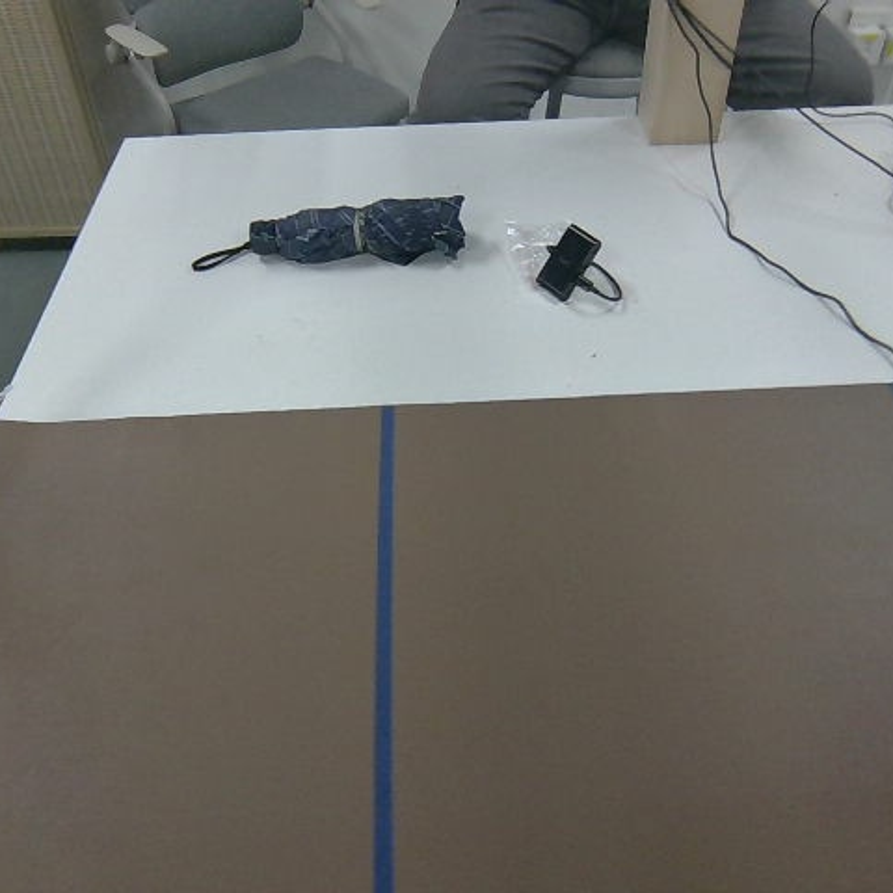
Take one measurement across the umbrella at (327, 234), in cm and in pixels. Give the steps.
Physical size ≈ 5.8 cm
Opposite edges: (326, 208), (328, 260)
Size in the image = sqrt((328 - 326)^2 + (260 - 208)^2) = 52 px
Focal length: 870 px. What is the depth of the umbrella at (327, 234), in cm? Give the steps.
Distance = focal length * physical size / size in the image = 870 * 5.8 / 52 = 97.0 cm
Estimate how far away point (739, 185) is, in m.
1.097
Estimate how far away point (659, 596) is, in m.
0.552
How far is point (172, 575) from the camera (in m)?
0.571
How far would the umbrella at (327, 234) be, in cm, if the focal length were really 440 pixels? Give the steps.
Distance = focal length * physical size / size in the image = 440 * 5.8 / 52 = 49.1 cm
